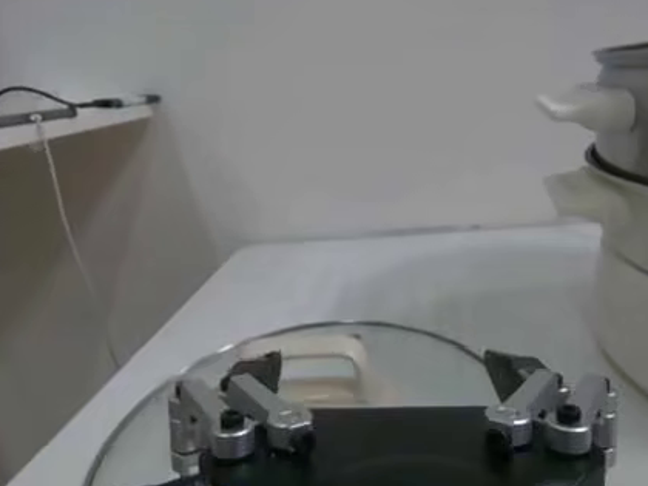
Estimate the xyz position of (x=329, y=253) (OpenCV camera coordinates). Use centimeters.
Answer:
(0.8, 1.4, 66.0)

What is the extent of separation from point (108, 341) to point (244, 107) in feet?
1.51

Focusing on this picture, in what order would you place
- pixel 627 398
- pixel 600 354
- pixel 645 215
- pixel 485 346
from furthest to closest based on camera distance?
pixel 485 346, pixel 600 354, pixel 627 398, pixel 645 215

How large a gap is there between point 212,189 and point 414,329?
40.4 centimetres

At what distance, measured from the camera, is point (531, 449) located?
0.486 ft

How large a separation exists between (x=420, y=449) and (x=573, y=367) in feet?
0.88

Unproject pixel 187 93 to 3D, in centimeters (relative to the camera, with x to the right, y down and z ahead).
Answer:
(-18.2, -20.1, 69.3)

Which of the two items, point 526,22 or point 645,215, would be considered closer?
point 645,215

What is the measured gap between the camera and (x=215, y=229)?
0.75m

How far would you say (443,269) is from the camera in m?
0.57

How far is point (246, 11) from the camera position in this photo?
64.1 centimetres

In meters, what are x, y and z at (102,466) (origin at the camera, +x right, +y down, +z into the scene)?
(-0.145, 0.147, 0.341)

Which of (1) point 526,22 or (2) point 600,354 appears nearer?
(2) point 600,354

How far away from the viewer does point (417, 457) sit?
0.15 meters

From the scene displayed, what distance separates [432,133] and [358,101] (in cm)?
10.4

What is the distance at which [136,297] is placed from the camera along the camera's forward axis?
82.1 centimetres

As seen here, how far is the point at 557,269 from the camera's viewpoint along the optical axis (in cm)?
52.3

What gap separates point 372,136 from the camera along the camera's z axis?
66.0 cm

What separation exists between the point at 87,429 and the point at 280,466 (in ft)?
0.98

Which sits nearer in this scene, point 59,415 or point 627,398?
point 627,398

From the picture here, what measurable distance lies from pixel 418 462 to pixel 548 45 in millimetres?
575

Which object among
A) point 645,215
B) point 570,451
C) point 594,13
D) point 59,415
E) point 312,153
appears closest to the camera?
point 570,451

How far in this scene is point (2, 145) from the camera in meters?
0.48
